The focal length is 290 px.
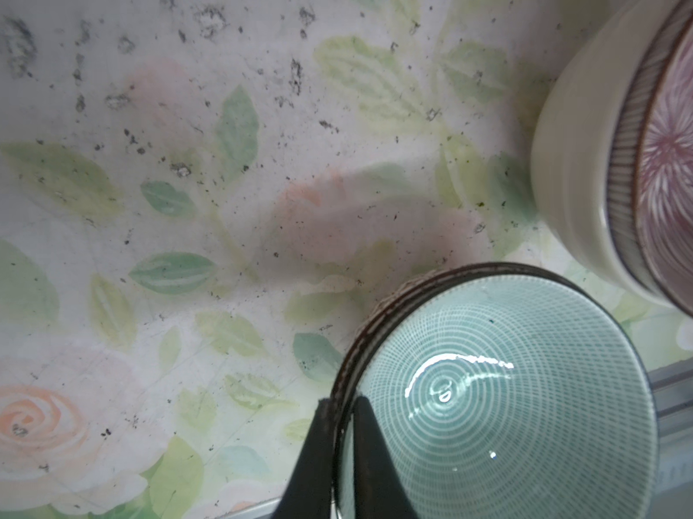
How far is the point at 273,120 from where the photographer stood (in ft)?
0.413

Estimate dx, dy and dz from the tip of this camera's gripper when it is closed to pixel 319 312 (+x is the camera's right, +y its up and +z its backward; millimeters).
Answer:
(-13, 22, -61)

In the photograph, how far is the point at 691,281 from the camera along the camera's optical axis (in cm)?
11.3

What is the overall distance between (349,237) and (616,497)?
0.137m

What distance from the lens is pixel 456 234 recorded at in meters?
0.156

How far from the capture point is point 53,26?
0.105m

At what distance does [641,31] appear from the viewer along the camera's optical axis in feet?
0.271

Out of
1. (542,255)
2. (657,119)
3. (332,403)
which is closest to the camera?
(332,403)

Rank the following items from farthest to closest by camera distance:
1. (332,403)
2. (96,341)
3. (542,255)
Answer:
(542,255) > (96,341) > (332,403)

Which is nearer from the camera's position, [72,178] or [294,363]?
[72,178]

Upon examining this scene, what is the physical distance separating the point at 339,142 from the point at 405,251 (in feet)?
0.200

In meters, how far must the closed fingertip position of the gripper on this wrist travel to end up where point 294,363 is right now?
0.074

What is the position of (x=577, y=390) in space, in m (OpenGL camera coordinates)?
(0.091, -0.048, -0.117)

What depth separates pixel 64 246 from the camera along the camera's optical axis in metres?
0.128

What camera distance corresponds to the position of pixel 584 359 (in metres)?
0.112

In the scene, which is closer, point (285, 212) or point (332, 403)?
point (332, 403)

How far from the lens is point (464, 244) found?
15.9 centimetres

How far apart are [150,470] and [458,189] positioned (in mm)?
224

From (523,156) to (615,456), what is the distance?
124 mm

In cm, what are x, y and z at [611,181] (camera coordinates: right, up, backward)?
(7.9, 2.2, -8.7)

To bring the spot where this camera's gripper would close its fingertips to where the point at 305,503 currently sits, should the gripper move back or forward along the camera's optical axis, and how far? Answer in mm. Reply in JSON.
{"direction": "back", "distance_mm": 37}

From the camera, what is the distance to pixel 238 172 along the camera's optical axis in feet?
0.426

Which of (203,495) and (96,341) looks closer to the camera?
(96,341)

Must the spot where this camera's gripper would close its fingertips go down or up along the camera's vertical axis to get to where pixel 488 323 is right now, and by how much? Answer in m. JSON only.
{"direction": "up", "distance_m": 0.022}

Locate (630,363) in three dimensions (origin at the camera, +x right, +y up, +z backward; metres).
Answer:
(0.098, -0.034, -0.102)

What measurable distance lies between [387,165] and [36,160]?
0.147 metres

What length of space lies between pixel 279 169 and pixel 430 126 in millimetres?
73
